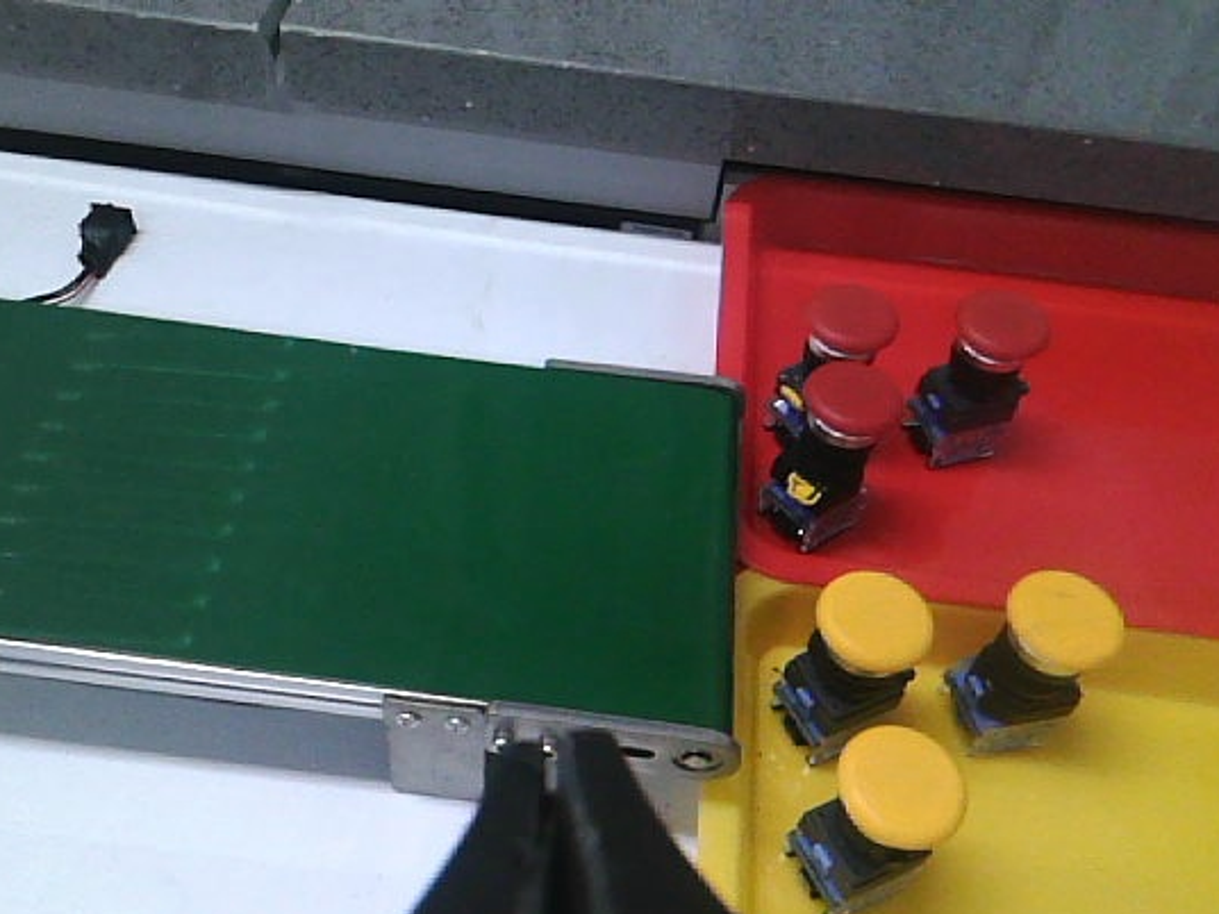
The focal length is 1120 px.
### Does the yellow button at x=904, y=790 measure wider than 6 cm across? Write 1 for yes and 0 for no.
0

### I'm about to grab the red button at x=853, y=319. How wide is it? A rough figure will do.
roughly 4 cm

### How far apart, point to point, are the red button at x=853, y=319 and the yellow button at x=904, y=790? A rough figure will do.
roughly 20 cm

